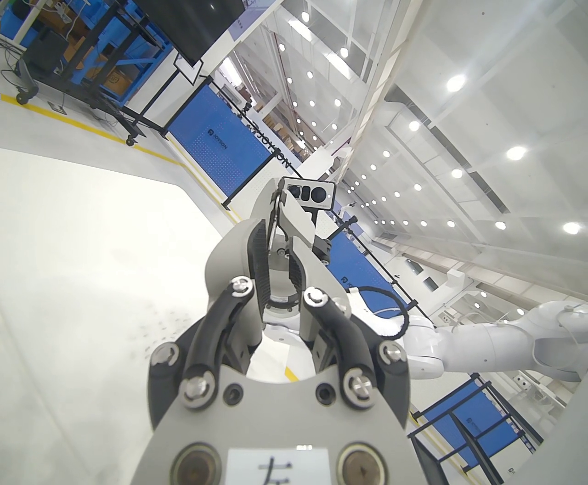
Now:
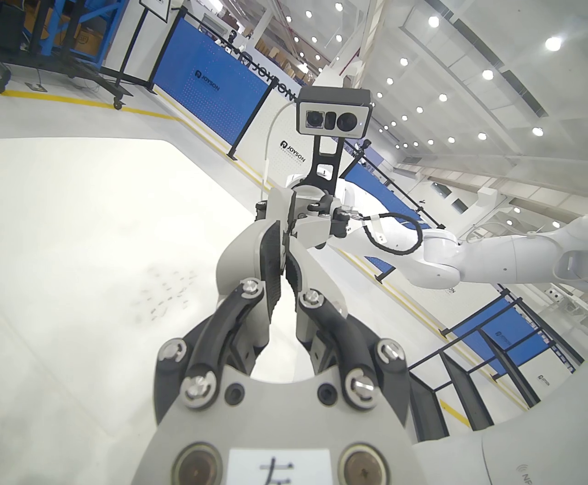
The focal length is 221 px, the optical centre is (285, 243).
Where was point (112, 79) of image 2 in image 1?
[131, 118]
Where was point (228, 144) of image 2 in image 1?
[224, 195]
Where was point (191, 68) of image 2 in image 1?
[205, 126]
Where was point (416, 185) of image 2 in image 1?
[391, 259]
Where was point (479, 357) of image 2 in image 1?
[449, 445]
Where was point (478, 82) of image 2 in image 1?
[448, 179]
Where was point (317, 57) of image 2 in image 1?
[314, 137]
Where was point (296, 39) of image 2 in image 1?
[298, 121]
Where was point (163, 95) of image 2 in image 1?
[174, 142]
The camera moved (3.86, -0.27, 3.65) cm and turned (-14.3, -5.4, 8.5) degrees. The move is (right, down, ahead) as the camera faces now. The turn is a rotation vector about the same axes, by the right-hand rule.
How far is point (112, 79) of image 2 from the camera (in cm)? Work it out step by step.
Same point in image 1: (131, 118)
Lens distortion: too large to triangulate
Depth ≈ 237.8 cm
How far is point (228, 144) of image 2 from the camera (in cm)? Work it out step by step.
Same point in image 1: (224, 195)
Lens distortion: small
Corrected for the turn = (224, 195) rotated by (14.3, 5.4, -8.5) degrees = (231, 144)
Parallax in x = 231 − 228 = 3 px, too small to triangulate
Depth ≈ 319.9 cm
